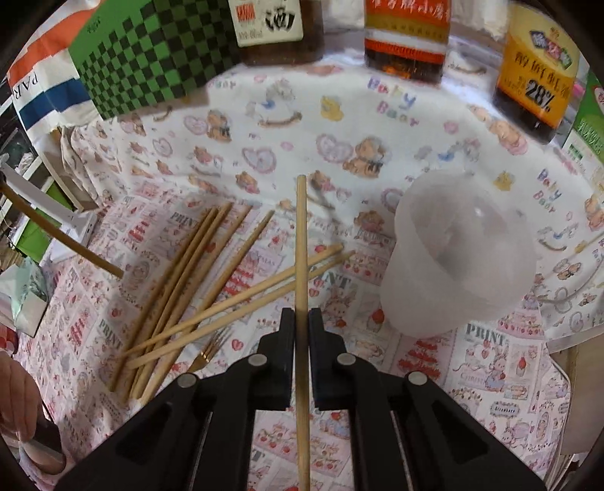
[request] Quick one: depth of pixel (247, 363)?
[reply] ~7.5 cm
[request] What is the depth value of pixel (227, 256)?
[reply] ~22.0 cm
[request] What's the depth of pixel (423, 107) in this frame?
[reply] ~10.1 cm
[request] Looking at this photo, what's the depth of pixel (127, 281)?
[reply] ~21.1 cm
[request] What's the distance from my viewpoint to pixel (352, 275)?
[reply] ~19.9 cm
[request] In the actual world, pixel (227, 256) is how far from pixel (352, 275)?
[reply] ~12.0 cm
